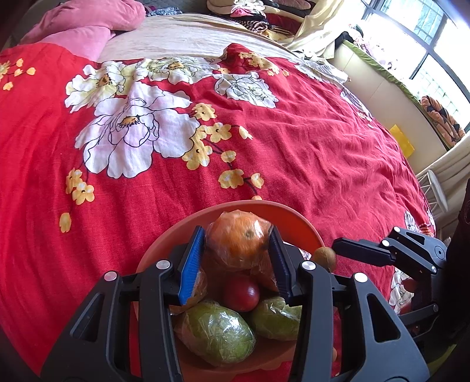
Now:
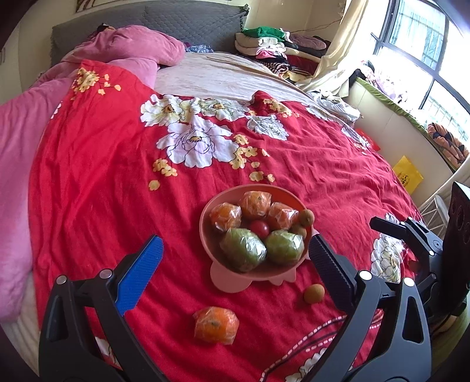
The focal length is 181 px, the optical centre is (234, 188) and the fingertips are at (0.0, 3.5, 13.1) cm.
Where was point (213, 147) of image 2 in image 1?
[158, 130]
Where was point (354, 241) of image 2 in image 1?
[377, 270]
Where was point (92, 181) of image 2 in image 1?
[8, 221]
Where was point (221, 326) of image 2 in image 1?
out of view
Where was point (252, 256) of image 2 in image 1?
[232, 359]
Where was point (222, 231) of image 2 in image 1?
[174, 314]
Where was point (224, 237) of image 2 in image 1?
[181, 325]
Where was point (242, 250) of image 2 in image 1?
[215, 356]
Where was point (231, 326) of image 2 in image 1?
out of view
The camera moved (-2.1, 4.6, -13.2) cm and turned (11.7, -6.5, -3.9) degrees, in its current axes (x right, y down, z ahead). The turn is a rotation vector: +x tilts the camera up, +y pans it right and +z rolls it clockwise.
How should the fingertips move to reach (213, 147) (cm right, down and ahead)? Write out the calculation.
Same point in image 1: (158, 130)
Lens distortion: too large to triangulate
Estimated depth: about 32.4 cm
Right of the camera = (x - centre x) * depth / focal length = (213 - 234) * 32.4 / 181 = -3.8 cm
Down from the camera = (y - centre y) * depth / focal length = (147 - 188) * 32.4 / 181 = -7.3 cm
From the fingertips = (right, down, depth) - fingertips = (-3.8, -7.3, 32.4) - (0.0, 3.5, 13.1) = (-3.8, -10.8, 19.3) cm
Between the fingers? no
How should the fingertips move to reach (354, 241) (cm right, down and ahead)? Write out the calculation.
Same point in image 1: (377, 270)
Lens distortion: too large to triangulate
Estimated depth: about 23.2 cm
Right of the camera: about 19.0 cm
Down from the camera: about 8.4 cm
From the fingertips = (right, down, depth) - fingertips = (19.0, 8.4, 23.2) - (0.0, 3.5, 13.1) = (19.0, 4.9, 10.1) cm
Between the fingers? no
